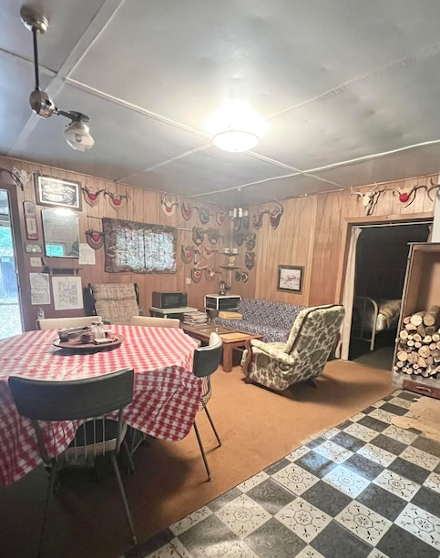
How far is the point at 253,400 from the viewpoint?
2823 millimetres

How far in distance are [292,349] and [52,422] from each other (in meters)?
2.01

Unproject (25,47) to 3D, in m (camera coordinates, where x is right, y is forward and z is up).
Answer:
(-1.00, 1.81, 1.19)

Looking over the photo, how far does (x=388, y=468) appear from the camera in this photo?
5.82 feet

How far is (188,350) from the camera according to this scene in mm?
1927

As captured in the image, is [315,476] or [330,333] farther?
[330,333]

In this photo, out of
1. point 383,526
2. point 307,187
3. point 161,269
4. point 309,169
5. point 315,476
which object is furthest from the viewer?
point 161,269

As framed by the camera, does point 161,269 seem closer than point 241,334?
No

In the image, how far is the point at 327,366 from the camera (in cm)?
387

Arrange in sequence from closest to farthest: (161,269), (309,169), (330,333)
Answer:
1. (330,333)
2. (309,169)
3. (161,269)

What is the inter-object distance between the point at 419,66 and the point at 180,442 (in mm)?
2803

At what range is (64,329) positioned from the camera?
8.47 feet

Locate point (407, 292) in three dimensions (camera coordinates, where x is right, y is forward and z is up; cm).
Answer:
(218, 319, -18)

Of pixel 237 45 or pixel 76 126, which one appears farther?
pixel 76 126

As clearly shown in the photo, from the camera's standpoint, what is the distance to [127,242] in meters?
4.59

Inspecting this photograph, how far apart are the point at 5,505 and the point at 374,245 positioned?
6.03 metres

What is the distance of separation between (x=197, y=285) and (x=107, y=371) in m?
3.88

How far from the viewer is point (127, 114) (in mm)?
2426

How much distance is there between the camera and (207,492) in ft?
5.30

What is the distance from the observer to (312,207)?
4.55 m

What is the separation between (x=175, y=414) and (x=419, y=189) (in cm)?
367

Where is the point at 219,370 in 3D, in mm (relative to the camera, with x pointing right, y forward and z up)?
(2, 3675, -1220)

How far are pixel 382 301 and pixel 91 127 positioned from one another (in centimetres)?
479
